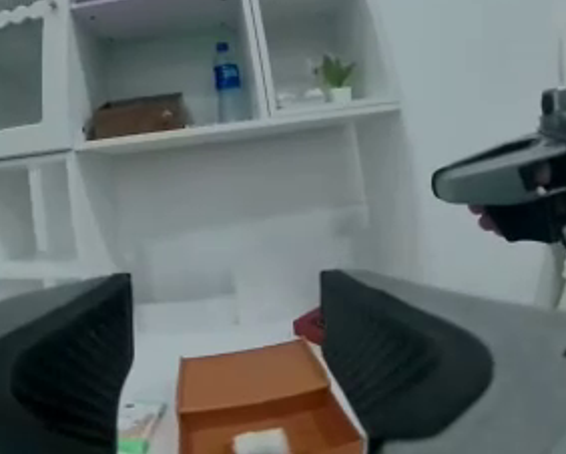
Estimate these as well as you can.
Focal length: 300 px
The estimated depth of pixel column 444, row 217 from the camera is 0.957 m.
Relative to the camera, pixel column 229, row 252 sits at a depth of 0.884 m.
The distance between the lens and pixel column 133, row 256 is 0.843 m.
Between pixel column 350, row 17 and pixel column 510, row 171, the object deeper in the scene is pixel column 350, row 17.
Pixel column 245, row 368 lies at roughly 0.562 m from the camera.
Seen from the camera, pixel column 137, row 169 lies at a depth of 0.787 m.
